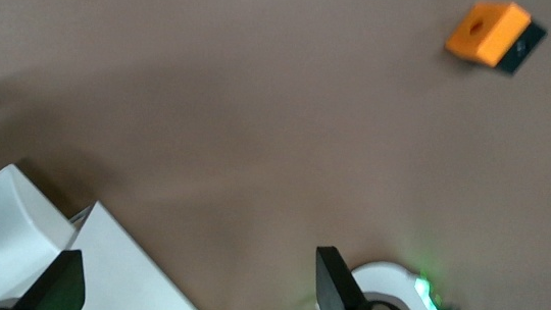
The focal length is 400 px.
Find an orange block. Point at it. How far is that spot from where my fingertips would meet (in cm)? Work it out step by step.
Where the fingertips would meet: at (201, 254), depth ≈ 16.4 cm
Orange block: at (490, 33), depth ≈ 49.9 cm
Forward = object depth - fingertip depth = 49.9 - 16.4 = 33.5 cm
Right of the fingertips ≈ 34.7 cm
Down from the fingertips ≈ -15.9 cm
Distance = √(forward² + right² + down²) = √(33.5² + 34.7² + (-15.9)²) = 50.8 cm
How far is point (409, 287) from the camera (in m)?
0.670
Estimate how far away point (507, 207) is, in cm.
66.0
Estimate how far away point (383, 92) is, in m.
0.595
